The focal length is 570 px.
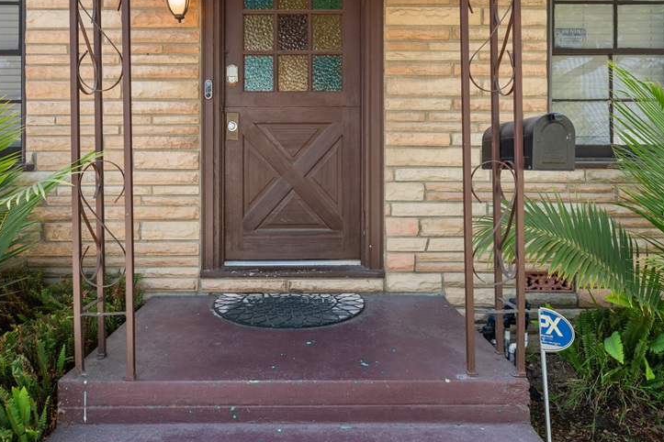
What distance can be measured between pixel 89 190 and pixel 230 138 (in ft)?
3.03

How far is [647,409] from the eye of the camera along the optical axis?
2.79m

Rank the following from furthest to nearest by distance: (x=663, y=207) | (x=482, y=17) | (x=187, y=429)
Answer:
1. (x=482, y=17)
2. (x=663, y=207)
3. (x=187, y=429)

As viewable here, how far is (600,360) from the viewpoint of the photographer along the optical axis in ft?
9.19

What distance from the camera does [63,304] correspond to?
10.2 feet

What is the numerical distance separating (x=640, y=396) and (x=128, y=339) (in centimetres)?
229

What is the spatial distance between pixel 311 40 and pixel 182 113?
96 cm

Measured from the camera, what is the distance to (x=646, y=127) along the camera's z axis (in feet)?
8.87

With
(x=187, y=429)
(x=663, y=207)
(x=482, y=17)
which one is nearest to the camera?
(x=187, y=429)

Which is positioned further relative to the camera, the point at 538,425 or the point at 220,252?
the point at 220,252

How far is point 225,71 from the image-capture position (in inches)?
142

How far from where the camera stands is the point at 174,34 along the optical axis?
338cm

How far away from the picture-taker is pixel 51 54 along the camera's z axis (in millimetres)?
3368

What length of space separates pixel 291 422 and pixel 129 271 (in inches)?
34.7

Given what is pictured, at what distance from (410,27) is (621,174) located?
63.4 inches

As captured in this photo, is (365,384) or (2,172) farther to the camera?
(2,172)

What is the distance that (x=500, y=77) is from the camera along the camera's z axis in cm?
354

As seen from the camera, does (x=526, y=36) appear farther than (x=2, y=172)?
Yes

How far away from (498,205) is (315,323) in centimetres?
110

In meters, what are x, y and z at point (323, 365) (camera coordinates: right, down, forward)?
(-0.04, 0.61, 2.48)

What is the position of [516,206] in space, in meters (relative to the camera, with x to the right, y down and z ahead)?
(0.76, -0.06, 2.44)

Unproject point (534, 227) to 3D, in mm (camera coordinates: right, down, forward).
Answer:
(942, 26, 2766)

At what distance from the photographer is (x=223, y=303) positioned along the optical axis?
131 inches
